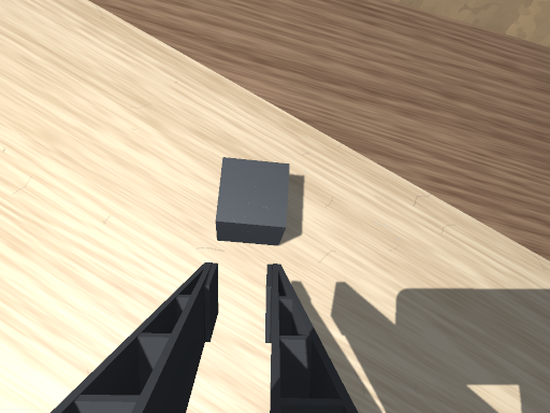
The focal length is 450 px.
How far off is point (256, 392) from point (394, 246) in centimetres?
12.2

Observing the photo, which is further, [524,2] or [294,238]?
[524,2]

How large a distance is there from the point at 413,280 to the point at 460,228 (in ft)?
0.165

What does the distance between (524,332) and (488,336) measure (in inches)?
0.95

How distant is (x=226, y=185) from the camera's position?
0.811 feet

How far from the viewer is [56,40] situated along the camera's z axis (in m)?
0.313

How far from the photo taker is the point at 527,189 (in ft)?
1.026

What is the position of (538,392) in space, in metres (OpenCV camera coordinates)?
(0.156, 0.110, 0.264)

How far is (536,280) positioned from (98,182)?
0.287 meters

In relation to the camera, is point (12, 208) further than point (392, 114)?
No

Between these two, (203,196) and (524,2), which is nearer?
(203,196)

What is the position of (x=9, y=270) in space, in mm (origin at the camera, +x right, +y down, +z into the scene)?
(-153, 37, 257)

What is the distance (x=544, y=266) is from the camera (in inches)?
11.48

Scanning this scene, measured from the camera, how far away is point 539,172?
1.045 feet

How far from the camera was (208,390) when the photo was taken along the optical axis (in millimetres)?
246

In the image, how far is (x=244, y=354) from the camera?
0.834ft

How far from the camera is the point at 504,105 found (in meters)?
0.336
